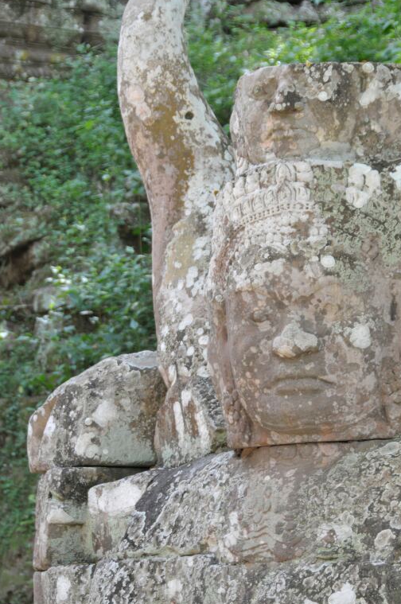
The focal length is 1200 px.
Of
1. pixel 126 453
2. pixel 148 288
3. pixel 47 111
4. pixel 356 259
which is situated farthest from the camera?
pixel 47 111

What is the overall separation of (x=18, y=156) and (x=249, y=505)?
7008 millimetres

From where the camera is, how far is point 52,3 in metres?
10.6

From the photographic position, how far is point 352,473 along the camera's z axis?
3.09m

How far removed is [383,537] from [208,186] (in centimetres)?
180

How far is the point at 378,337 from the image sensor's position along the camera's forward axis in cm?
313

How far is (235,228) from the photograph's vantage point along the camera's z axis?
333 centimetres

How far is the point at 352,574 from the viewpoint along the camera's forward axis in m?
2.92

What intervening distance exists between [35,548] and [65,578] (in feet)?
1.03

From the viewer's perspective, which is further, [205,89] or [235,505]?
[205,89]

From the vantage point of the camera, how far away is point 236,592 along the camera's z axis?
3.12m

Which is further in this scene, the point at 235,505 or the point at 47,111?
the point at 47,111

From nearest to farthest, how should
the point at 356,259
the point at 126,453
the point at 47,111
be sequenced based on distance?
1. the point at 356,259
2. the point at 126,453
3. the point at 47,111

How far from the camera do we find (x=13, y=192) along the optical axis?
9.49 meters

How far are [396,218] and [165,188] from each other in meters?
1.42

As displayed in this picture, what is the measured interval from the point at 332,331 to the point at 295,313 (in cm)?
11

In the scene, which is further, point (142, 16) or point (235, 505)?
point (142, 16)

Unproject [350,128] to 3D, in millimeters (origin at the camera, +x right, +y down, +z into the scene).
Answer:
(412, -477, 3302)

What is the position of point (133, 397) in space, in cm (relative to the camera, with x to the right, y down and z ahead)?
(-24, 34, 428)

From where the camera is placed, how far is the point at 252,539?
3.18m

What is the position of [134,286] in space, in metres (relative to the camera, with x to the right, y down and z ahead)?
(-0.38, -0.09, 6.93)

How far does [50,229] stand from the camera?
28.9ft

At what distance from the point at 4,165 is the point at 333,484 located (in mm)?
7173
